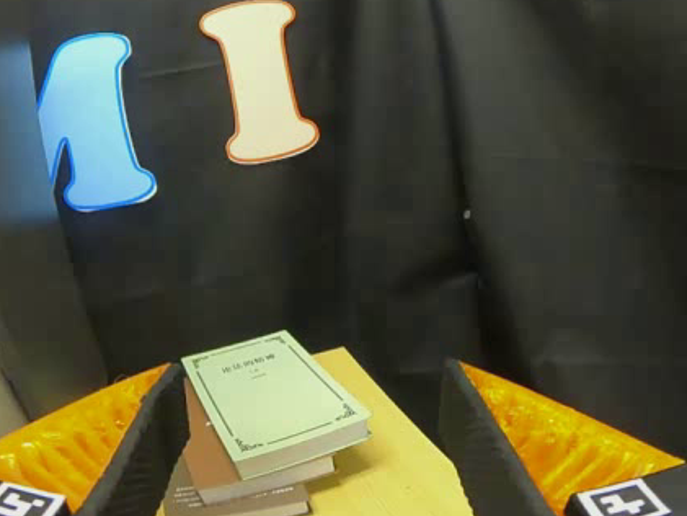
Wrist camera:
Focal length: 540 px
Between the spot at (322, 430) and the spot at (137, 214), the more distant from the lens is the spot at (137, 214).
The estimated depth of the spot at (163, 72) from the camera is 72.0 cm.
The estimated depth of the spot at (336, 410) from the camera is 56.9 cm.
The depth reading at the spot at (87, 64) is 64.7 cm.
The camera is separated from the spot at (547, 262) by 81.5 cm.
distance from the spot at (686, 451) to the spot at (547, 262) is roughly 45.6 cm
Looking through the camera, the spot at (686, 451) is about 66.9 cm away.
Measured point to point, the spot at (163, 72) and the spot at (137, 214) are 25.3 cm apart.
